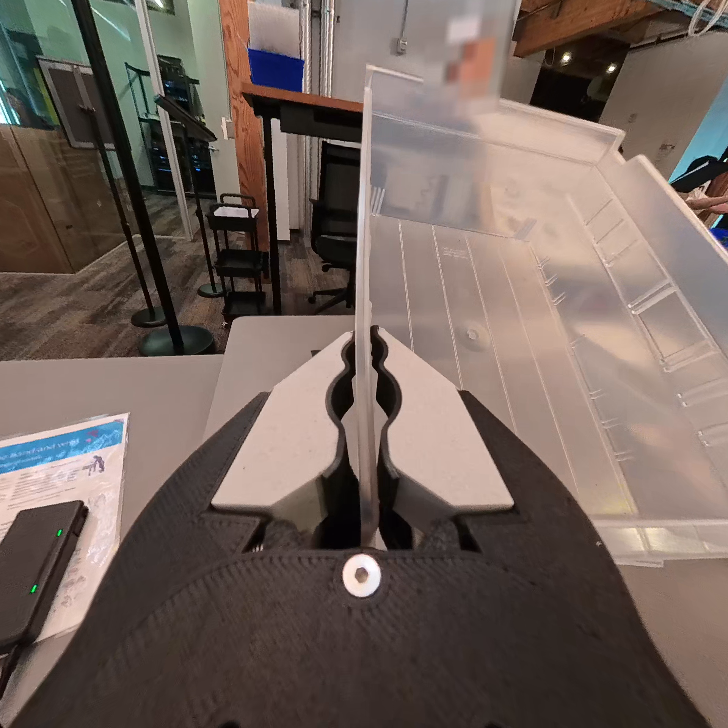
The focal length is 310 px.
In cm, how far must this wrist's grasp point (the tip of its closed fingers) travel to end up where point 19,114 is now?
525.9

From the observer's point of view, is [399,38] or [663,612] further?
[399,38]

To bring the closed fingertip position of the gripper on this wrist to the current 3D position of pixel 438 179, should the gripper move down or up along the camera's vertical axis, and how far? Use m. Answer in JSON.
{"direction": "up", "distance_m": 0.147}

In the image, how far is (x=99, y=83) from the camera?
1094mm

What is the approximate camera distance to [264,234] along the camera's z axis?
248.6 centimetres

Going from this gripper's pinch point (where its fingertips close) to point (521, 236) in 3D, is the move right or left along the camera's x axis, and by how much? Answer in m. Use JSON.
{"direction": "right", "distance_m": 0.156}

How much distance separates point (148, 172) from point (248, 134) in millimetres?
3959

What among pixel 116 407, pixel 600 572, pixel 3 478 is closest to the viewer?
pixel 600 572

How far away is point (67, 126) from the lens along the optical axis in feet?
4.656

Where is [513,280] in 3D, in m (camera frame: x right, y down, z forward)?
(0.135, -0.075, 0.275)

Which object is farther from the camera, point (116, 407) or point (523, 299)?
point (116, 407)

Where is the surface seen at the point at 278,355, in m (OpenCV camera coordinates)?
(-0.144, -0.014, 0.511)

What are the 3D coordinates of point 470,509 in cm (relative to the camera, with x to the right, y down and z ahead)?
(2.2, 3.0, 6.3)

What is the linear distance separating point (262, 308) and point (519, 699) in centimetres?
222.9

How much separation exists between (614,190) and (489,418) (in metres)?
0.261

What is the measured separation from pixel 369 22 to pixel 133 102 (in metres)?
3.244

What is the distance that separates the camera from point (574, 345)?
0.800 ft

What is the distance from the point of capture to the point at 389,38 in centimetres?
341.4

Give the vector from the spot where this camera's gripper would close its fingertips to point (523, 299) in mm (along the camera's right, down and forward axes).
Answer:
(138, -41, 113)

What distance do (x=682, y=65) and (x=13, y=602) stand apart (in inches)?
319.85

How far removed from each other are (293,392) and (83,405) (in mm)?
577

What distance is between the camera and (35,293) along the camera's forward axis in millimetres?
2152

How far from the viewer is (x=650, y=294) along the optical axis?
0.203 meters

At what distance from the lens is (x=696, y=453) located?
17.2 centimetres

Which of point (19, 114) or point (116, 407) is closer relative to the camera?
point (116, 407)

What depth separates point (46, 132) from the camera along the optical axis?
2.217 meters

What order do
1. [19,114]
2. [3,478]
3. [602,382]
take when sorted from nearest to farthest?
[602,382] → [3,478] → [19,114]
